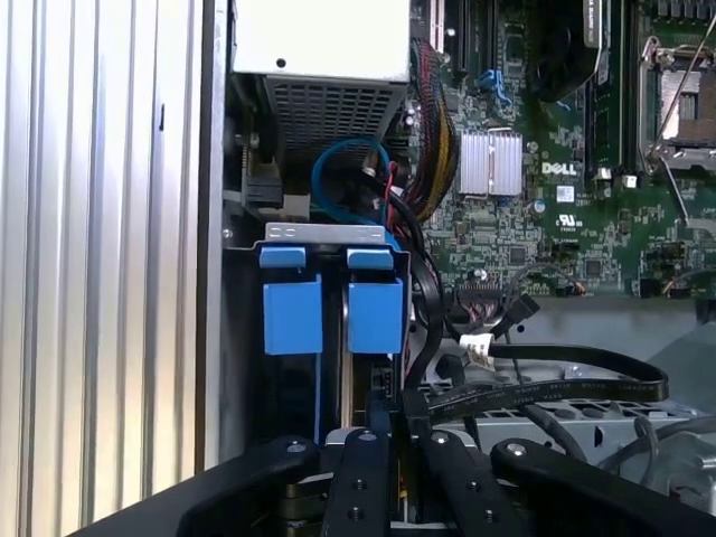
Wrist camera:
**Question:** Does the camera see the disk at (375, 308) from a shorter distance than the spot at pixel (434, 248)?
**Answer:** yes

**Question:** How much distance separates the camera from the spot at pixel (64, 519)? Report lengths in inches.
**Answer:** about 11.8 in

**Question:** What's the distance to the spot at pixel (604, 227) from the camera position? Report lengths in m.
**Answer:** about 0.319 m

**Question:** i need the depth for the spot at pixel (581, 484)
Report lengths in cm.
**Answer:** about 9.1 cm

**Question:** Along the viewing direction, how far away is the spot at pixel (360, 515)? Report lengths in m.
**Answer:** about 0.082 m

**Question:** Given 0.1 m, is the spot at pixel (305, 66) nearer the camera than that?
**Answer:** no

